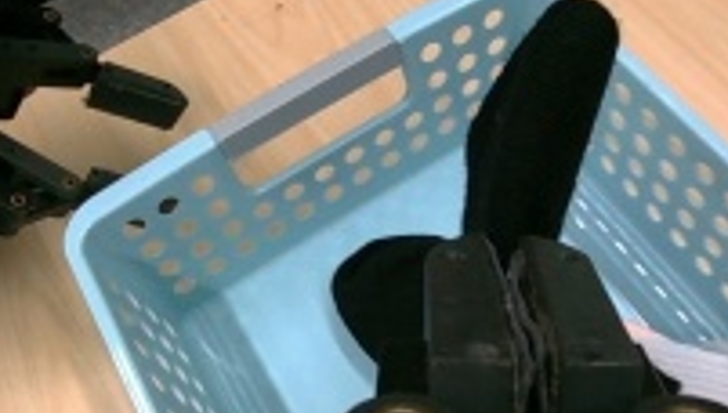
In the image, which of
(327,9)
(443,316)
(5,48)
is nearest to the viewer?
(443,316)

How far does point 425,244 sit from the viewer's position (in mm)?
332

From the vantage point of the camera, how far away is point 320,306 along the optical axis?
1.133 ft

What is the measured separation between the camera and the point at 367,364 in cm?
32.6

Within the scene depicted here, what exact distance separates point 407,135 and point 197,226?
0.320 ft

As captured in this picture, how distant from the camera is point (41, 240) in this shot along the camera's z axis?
39.3 centimetres

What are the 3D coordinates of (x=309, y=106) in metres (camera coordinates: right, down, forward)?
(-0.020, -0.038, 0.310)

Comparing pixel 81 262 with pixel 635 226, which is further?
pixel 635 226

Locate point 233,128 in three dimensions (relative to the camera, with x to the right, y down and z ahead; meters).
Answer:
(-0.048, -0.029, 0.301)

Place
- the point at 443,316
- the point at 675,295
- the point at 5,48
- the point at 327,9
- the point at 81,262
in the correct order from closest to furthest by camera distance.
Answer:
1. the point at 443,316
2. the point at 81,262
3. the point at 675,295
4. the point at 5,48
5. the point at 327,9

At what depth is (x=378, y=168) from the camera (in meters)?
0.352

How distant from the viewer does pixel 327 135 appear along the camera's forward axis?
396 mm

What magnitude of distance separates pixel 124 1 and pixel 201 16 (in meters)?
1.017

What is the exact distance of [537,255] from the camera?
4.07 inches

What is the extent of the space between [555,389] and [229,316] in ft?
0.943

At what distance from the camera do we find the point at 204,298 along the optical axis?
1.157ft

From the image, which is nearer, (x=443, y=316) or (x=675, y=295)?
(x=443, y=316)

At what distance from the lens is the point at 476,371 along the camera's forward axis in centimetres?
7.7

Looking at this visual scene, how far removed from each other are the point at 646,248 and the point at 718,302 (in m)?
0.039

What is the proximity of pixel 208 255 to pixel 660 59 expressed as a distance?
0.772 ft

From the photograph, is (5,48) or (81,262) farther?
(5,48)

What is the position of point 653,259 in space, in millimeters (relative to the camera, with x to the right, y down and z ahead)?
(124, 22, 325)

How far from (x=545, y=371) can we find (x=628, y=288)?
0.261 meters
